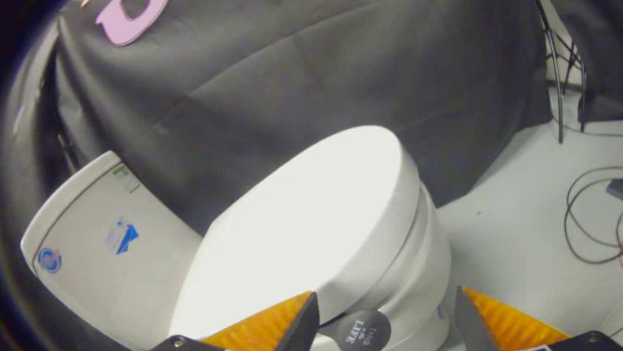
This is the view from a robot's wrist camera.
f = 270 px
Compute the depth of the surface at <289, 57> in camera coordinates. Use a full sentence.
In this image, the depth of the surface at <289, 57> is roughly 61.0 cm.

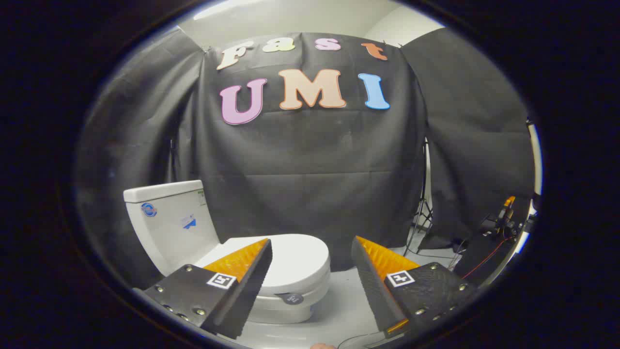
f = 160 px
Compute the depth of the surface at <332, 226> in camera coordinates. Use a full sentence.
In this image, the depth of the surface at <332, 226> is roughly 83.0 cm.

